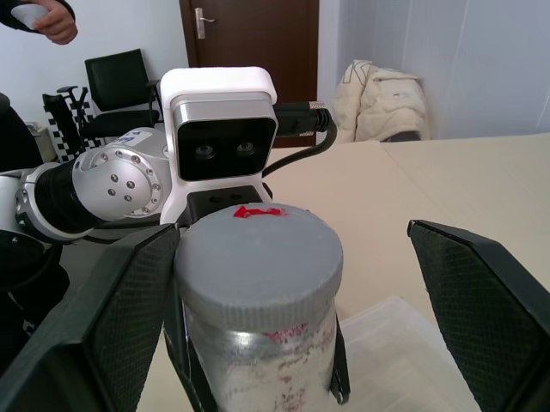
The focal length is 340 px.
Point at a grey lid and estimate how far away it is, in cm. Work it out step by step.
Pixel: (256, 274)
Endpoints: (175, 267), (341, 267)
Span in pixels = 341 - 175 = 166 px
True span ≈ 4.4 cm
Depth = focal length * true span / span in pixels = 340 * 4.4 / 166 = 9.0 cm
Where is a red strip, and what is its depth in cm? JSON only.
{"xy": [243, 214], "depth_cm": 11.4}
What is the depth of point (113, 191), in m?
0.23
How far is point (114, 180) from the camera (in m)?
0.23
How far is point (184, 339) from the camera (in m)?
0.10
